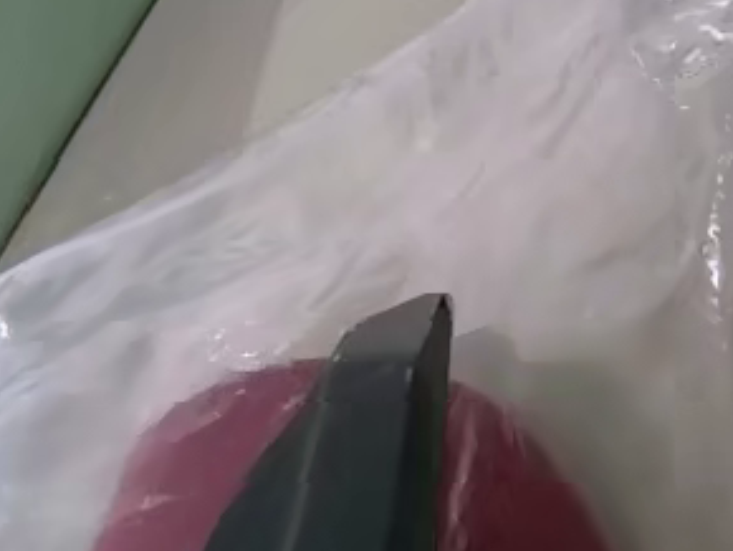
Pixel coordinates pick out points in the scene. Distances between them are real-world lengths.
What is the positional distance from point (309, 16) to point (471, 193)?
12.4cm

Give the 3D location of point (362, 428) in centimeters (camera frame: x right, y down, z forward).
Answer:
(0.0, 1.2, 7.6)

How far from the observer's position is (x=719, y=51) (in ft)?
0.394

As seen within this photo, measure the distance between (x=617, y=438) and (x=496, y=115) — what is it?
0.064 meters

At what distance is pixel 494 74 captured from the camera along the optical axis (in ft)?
0.516

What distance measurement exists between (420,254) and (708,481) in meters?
0.064

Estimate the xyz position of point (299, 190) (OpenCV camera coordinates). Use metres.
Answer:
(-0.011, -0.015, 0.184)

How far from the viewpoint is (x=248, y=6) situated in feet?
0.982

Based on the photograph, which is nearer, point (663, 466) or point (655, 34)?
point (663, 466)

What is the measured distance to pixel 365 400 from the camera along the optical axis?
79mm

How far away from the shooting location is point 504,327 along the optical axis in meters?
0.127

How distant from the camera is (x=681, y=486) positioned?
9.6cm

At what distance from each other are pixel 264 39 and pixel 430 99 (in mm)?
122

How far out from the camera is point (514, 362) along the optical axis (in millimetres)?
122

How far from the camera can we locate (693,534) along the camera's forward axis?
92 millimetres

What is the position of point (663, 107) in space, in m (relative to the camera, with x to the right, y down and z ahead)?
(0.037, -0.021, 0.122)

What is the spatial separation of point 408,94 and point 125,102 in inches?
8.56

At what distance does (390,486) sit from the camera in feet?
0.227

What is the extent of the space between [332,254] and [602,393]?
0.219 feet
